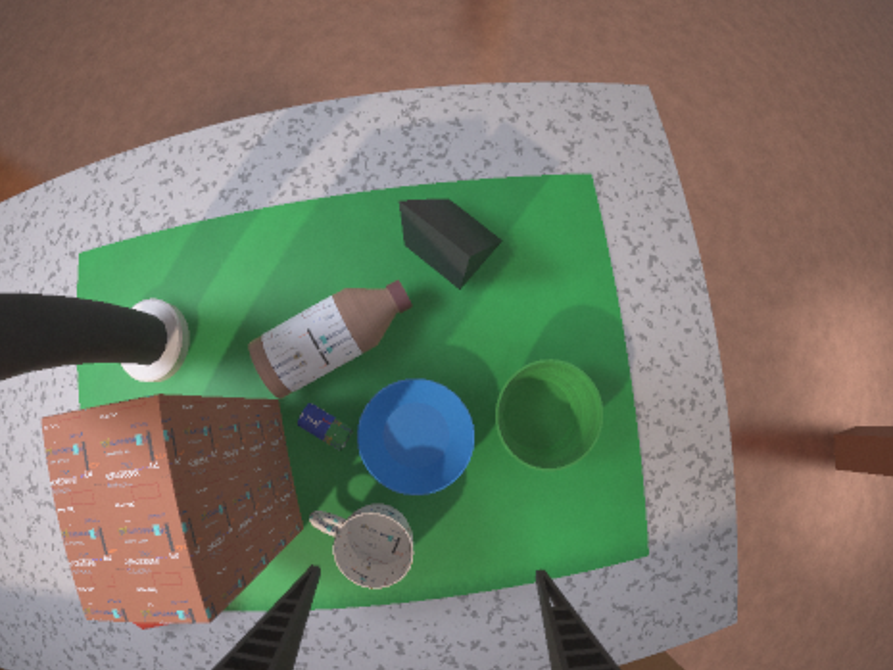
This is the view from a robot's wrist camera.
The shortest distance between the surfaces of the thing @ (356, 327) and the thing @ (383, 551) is 11 cm.
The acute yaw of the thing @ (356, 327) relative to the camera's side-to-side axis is 29 degrees.
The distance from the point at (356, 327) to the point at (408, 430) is 12 cm.
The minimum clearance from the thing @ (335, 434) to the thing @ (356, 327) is 2 cm.
